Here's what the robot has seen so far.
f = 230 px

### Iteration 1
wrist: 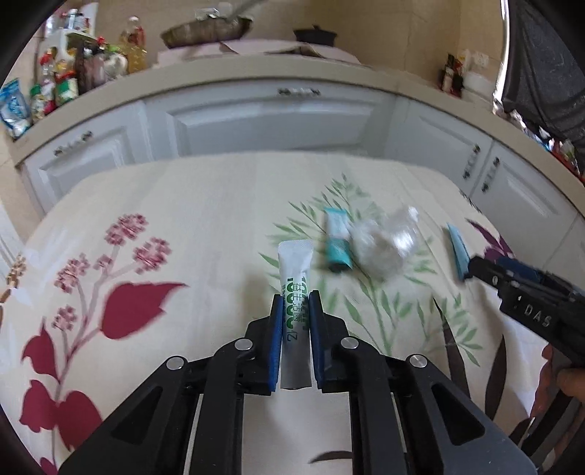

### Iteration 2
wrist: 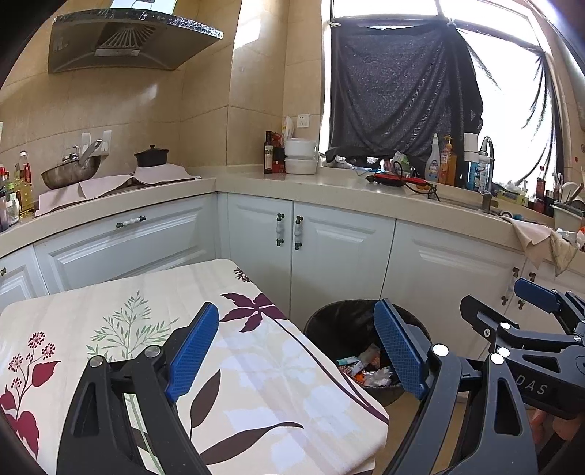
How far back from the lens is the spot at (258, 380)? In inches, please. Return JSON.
{"estimate_in": 9.5}
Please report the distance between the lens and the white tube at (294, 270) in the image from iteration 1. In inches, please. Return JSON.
{"estimate_in": 5.2}
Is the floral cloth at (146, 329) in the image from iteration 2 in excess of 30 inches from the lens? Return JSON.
{"estimate": false}
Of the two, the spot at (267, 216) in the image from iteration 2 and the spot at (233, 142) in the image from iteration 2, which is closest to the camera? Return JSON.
{"estimate": "spot at (267, 216) in the image from iteration 2"}
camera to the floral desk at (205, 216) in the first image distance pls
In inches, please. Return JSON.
{"estimate_in": 8.6}
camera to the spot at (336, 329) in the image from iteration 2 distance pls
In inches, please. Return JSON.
{"estimate_in": 20.6}
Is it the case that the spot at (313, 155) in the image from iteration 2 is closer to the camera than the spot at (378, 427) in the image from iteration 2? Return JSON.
{"estimate": false}
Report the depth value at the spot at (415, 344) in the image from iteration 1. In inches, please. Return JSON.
{"estimate_in": 5.3}
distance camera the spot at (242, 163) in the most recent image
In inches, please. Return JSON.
{"estimate_in": 43.4}
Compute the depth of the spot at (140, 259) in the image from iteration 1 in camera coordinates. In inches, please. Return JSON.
{"estimate_in": 6.8}
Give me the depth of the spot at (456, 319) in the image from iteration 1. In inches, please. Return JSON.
{"estimate_in": 5.8}
